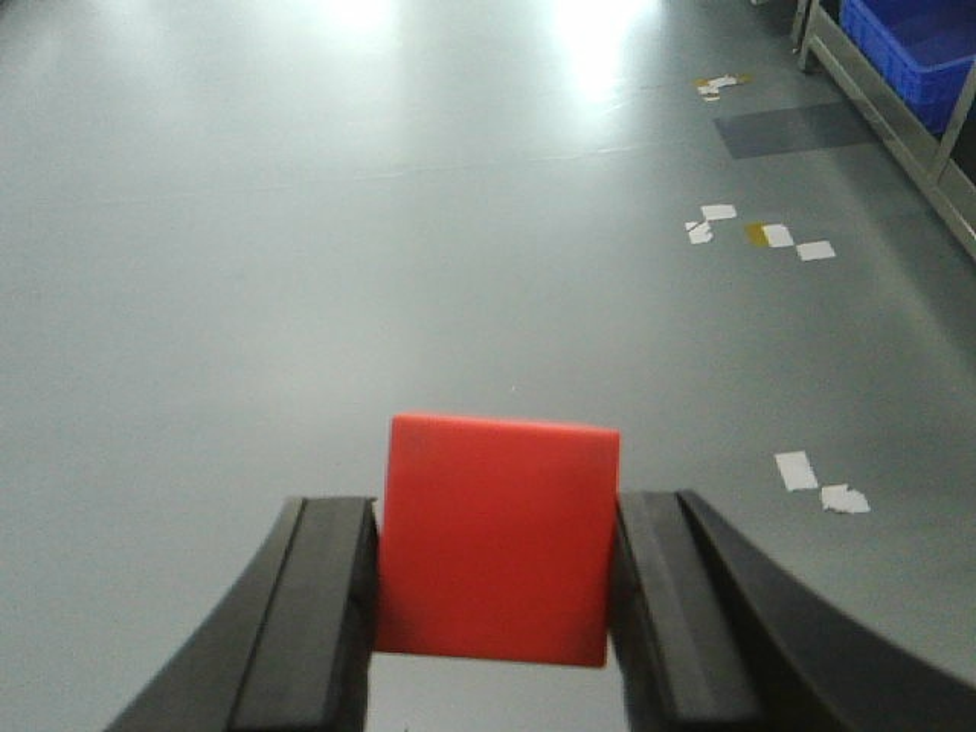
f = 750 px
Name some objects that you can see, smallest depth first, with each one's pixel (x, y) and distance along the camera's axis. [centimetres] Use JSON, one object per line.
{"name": "white paper piece", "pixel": [842, 499], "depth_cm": 116.8}
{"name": "white paper piece", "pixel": [796, 471], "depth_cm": 120.5}
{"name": "metal rack", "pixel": [927, 159], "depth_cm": 145.6}
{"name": "white paper piece", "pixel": [818, 250], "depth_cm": 151.7}
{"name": "white paper piece", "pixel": [776, 235], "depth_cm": 155.8}
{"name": "white paper piece", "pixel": [699, 232], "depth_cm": 158.8}
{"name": "white paper piece", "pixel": [717, 212], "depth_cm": 162.5}
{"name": "blue plastic crate", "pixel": [924, 49], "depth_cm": 166.3}

